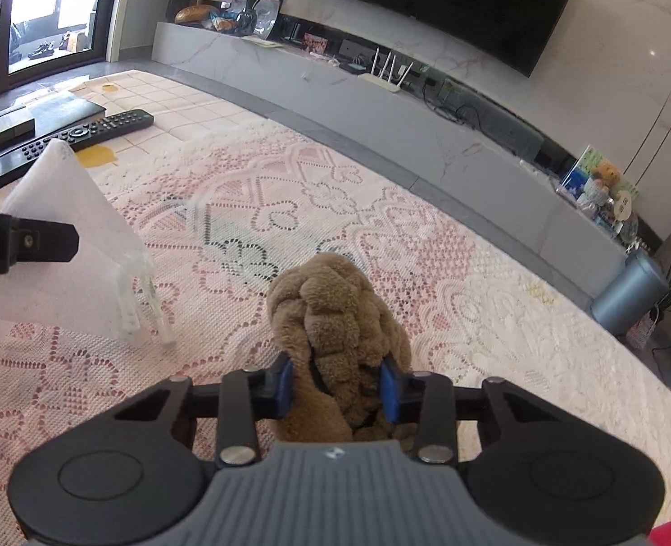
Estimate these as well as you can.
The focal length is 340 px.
Prompt: In this picture, how far from the camera is the spot at (x=613, y=135)? (Unit: m) Roughly is fine. Format: JSON
Response: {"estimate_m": 1.1}

Prompt: what depth is the spot at (x=56, y=228) at
(Unit: m) Roughly is fine. Format: JSON
Response: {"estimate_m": 0.1}

Prompt: Of the spot at (x=215, y=80) and the spot at (x=373, y=43), which has the smaller depth? Format: JSON
Response: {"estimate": "spot at (x=373, y=43)"}

Prompt: How far into the scene is the spot at (x=411, y=66), counting from the camera? (Unit: m) Roughly is fine. Format: JSON
Response: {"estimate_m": 1.4}

Prompt: Please verify whether the lens is less than 0.28 m from the spot at (x=323, y=342). Format: JSON
Response: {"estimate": true}

Prompt: Say the depth of the spot at (x=496, y=210). (Unit: m) Roughly is fine. Format: JSON
Response: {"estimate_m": 1.4}

Prompt: I'd like to know the distance between the spot at (x=215, y=80) and the spot at (x=613, y=135). (Unit: m) Roughly is fine. Format: JSON
Response: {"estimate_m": 2.2}

